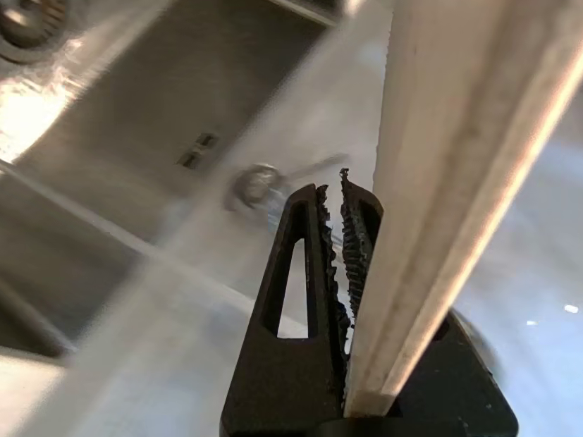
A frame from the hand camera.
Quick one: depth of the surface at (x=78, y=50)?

511mm

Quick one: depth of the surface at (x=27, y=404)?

387mm

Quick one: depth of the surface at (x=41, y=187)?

490mm

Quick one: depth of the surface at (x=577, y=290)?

543mm

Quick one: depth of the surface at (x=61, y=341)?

431mm

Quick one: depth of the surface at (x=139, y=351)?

508mm

